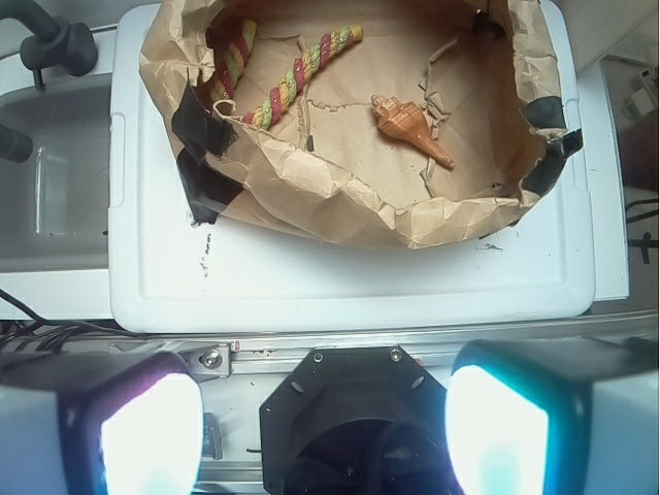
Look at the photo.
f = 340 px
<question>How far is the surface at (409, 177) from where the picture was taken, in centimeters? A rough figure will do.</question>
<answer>approximately 28 centimeters</answer>
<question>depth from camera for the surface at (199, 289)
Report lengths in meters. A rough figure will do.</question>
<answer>approximately 0.29 meters</answer>
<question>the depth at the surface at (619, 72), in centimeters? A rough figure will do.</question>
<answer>approximately 28 centimeters</answer>
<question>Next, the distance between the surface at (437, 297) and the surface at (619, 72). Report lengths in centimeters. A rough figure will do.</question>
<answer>approximately 28 centimeters</answer>
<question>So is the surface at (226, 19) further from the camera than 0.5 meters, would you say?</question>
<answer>no</answer>
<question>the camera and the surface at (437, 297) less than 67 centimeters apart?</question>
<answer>yes</answer>
